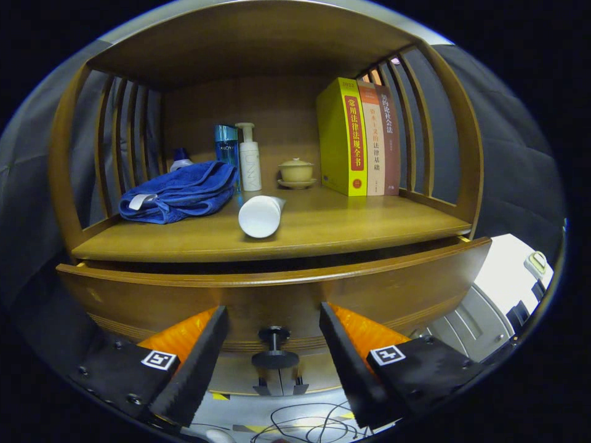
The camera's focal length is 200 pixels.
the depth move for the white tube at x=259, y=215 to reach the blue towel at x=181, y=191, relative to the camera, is farther
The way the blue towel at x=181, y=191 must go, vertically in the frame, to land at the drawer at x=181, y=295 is down.
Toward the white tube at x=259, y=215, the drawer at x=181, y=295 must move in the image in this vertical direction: up.
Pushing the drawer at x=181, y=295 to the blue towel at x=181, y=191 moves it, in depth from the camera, farther
